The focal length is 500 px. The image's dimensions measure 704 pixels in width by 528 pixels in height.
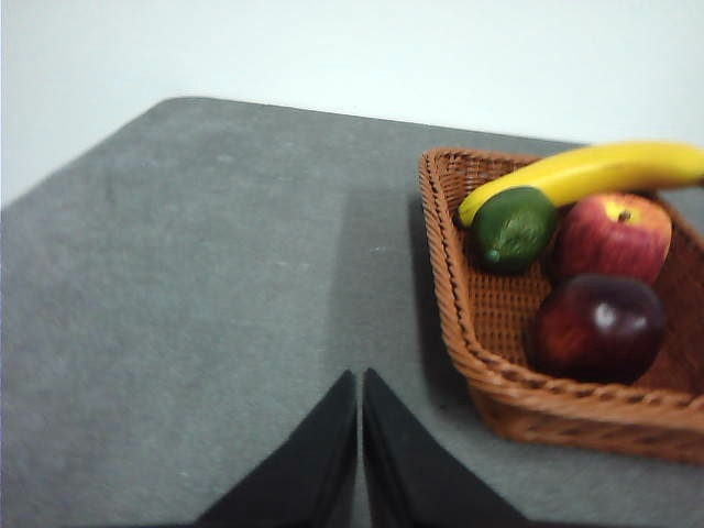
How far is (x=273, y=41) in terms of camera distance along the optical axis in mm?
654

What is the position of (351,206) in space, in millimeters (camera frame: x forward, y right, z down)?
(466, -8, -55)

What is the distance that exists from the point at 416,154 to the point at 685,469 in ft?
1.434

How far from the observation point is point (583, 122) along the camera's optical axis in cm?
70.3

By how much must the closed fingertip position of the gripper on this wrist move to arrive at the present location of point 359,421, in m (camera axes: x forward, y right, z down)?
(0.128, -0.002, 0.049)

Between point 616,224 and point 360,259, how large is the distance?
17.9 centimetres

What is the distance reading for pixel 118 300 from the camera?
31.7 centimetres

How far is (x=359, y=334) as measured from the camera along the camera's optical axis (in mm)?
316

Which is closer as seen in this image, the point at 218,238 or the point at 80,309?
the point at 80,309

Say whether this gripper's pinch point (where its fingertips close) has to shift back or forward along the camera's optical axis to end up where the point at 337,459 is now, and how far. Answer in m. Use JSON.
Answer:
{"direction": "back", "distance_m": 0.036}

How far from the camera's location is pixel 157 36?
653mm

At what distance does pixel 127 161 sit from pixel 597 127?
608 millimetres

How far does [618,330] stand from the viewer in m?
0.249

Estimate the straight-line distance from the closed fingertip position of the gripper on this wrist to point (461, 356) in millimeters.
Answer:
107

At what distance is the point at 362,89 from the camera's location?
0.684 meters

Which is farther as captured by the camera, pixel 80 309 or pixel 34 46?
pixel 34 46

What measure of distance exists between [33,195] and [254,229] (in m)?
0.186

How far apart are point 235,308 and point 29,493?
14.6cm

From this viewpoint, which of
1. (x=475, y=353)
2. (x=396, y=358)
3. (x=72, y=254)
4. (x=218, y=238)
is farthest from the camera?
(x=218, y=238)

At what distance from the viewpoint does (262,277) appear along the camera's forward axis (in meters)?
0.355

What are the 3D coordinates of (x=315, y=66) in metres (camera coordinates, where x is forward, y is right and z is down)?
(0.669, -0.060, -0.265)

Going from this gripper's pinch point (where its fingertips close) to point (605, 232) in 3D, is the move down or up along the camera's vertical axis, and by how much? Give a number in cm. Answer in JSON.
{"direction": "up", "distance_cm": 5.0}

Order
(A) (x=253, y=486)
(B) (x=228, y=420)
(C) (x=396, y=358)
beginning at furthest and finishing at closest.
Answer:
(C) (x=396, y=358) > (B) (x=228, y=420) > (A) (x=253, y=486)

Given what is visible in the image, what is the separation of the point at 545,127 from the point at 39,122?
28.21 inches

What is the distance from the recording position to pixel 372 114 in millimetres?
702

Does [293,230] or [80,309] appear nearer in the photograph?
[80,309]

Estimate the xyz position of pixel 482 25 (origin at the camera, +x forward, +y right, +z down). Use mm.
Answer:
(638, 155, -304)
